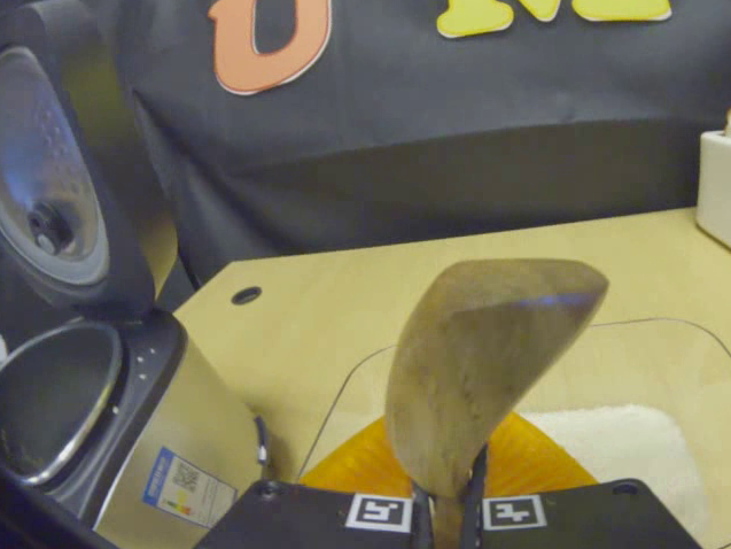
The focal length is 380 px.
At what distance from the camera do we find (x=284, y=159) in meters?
0.680

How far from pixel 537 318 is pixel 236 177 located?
0.790m

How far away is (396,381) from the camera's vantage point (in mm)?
83

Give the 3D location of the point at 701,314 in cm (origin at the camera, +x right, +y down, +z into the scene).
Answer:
(31.4, 4.8, 25.2)

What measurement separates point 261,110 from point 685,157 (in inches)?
29.41

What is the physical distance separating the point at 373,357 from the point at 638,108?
52.1 cm

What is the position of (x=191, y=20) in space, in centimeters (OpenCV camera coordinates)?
(-44.1, -62.8, 59.8)

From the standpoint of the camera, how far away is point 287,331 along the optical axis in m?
0.450

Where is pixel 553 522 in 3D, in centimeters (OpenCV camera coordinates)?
(3.6, 6.2, 5.6)

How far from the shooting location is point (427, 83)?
51.0cm

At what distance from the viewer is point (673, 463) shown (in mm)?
149

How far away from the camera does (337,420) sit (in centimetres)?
29.8

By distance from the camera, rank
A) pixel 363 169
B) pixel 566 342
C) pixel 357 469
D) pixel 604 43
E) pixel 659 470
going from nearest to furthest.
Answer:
1. pixel 566 342
2. pixel 357 469
3. pixel 659 470
4. pixel 604 43
5. pixel 363 169

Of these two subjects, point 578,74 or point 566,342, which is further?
point 578,74

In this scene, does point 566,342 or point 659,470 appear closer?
point 566,342

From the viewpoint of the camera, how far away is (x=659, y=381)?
0.212 meters

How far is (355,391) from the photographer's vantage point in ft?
1.075

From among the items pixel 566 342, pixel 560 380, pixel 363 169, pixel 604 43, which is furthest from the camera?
pixel 363 169

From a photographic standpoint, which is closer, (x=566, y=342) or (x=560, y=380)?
(x=566, y=342)

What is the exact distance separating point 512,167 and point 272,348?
448 millimetres

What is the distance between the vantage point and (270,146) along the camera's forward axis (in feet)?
2.225

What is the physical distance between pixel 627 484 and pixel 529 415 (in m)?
0.196

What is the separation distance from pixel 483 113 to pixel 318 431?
516 mm
